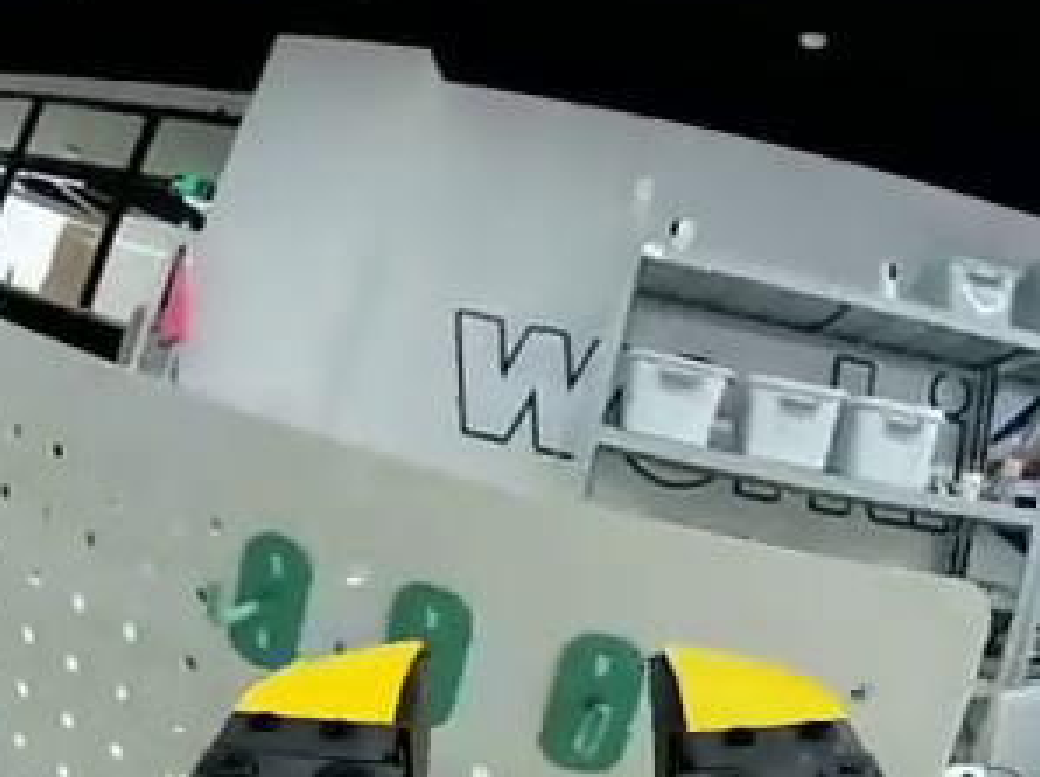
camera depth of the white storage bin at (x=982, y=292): 2139 millimeters
